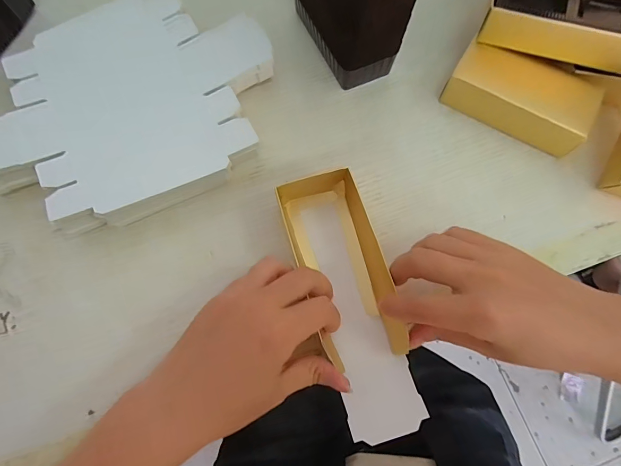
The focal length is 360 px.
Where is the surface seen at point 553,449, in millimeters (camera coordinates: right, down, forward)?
(600, 534, 891)

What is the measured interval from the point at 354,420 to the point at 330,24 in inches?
11.67

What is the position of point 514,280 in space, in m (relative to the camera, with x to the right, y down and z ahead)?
(0.113, 0.026, 0.200)

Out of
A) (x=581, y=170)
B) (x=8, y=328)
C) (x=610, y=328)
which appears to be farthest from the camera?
(x=581, y=170)

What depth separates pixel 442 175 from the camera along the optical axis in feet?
0.997

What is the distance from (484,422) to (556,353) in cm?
25.9

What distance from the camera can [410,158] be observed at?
0.311 metres

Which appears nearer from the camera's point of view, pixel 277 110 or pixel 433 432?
pixel 277 110

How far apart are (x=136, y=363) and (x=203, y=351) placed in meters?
0.095

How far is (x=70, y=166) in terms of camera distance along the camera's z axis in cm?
27.3

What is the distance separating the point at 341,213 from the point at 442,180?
0.092 metres

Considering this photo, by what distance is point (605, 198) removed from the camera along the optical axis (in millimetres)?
295

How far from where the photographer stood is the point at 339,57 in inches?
11.80

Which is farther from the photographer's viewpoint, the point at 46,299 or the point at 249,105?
the point at 249,105

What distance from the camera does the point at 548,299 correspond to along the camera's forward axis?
0.655 feet

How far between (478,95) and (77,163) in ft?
1.057

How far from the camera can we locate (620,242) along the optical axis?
0.939 feet

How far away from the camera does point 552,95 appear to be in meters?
0.293

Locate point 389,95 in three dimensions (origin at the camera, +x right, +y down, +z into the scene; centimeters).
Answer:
(7.1, -12.5, 32.8)

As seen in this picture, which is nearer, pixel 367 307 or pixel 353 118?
pixel 367 307

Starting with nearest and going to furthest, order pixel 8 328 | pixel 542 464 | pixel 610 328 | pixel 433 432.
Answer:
1. pixel 610 328
2. pixel 8 328
3. pixel 433 432
4. pixel 542 464

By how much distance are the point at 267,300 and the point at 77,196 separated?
0.164m

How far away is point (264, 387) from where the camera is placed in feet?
0.635
